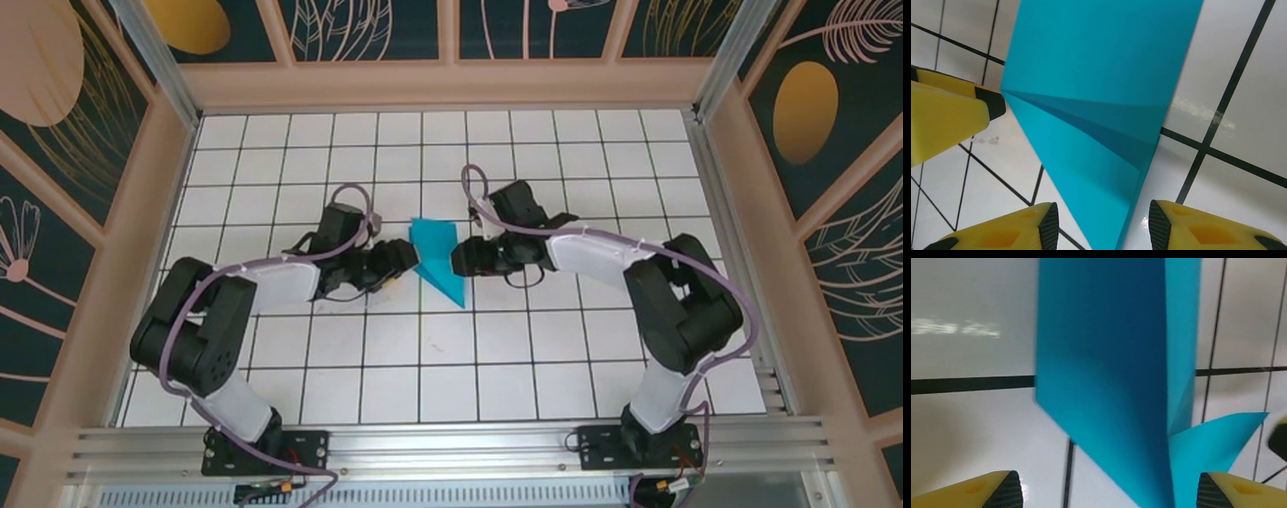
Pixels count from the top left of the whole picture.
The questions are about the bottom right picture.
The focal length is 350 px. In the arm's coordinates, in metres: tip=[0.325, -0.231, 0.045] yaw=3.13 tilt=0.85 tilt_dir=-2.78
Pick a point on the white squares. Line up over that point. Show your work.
White squares: at (913, 280)
Spot straight below the gripper: (1032, 448)
Gap right in the image: about -0.033 m
Gap up in the image: about 0.055 m
Image right, in the arm's axes = (cos(yaw), sin(yaw)) = (cos(3.13), sin(3.13)) = (-1.000, 0.012)
Image up, in the arm's axes = (-sin(yaw), cos(yaw)) = (-0.012, -1.000)
Move = gap right * image right + gap up * image up = -0.033 * (-1.000, 0.012) + 0.055 * (-0.012, -1.000) = (0.032, -0.055) m
Target = tip + move = (0.325, -0.231) + (0.032, -0.055) = (0.357, -0.286) m
Distance to move = sqrt(0.032^2 + (-0.055)^2) = 0.064 m
Lined up before moving (within 0.02 m)? 0.064 >= 0.02, so no
